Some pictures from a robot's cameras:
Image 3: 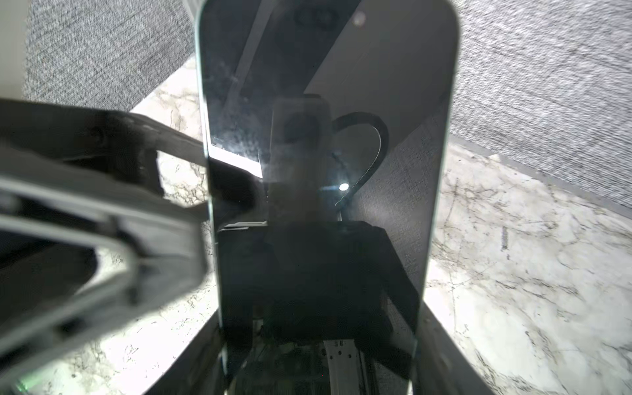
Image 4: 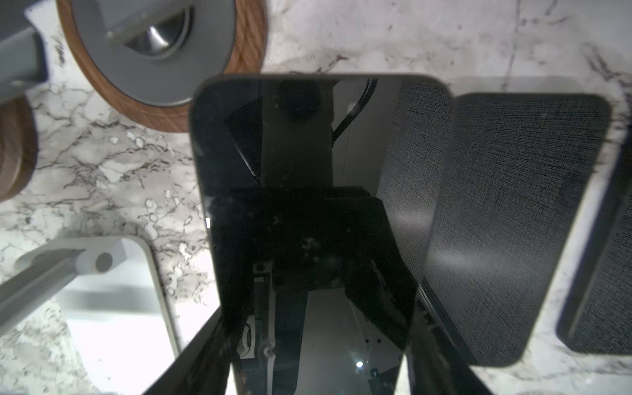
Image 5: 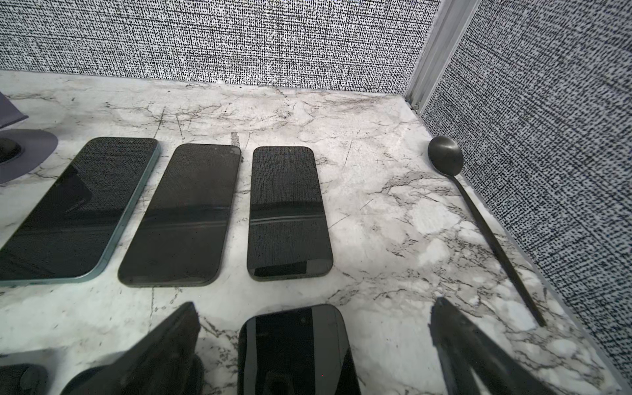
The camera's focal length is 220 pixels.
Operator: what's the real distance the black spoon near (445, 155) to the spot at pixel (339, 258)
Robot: approx. 193 millimetres
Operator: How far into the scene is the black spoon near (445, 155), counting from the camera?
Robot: approx. 277 millimetres
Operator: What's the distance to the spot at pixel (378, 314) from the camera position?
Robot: approx. 168 millimetres
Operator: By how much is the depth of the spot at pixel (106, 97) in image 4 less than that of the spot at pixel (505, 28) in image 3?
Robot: 238 millimetres
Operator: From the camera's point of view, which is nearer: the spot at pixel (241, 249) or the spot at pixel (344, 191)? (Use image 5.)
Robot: the spot at pixel (241, 249)
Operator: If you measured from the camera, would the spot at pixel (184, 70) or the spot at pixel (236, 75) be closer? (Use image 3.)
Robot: the spot at pixel (236, 75)
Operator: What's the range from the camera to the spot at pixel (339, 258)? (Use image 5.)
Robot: approx. 194 millimetres
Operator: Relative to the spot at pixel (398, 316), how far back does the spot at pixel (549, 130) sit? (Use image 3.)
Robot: approx. 331 millimetres
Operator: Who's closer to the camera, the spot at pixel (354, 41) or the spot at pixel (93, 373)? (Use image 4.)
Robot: the spot at pixel (354, 41)
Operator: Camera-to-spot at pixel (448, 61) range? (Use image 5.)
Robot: approx. 392 millimetres
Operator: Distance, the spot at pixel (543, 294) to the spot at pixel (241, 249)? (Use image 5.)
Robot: approx. 268 millimetres
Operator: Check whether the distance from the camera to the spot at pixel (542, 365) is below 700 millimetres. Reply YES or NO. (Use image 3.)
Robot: YES
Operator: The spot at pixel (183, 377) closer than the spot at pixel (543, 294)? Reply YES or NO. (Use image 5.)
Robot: YES
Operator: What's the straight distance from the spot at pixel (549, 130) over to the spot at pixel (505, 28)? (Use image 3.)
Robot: approx. 202 millimetres
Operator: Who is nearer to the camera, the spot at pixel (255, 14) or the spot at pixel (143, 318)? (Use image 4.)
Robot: the spot at pixel (255, 14)
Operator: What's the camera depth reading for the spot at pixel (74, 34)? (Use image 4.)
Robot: approx. 98 millimetres
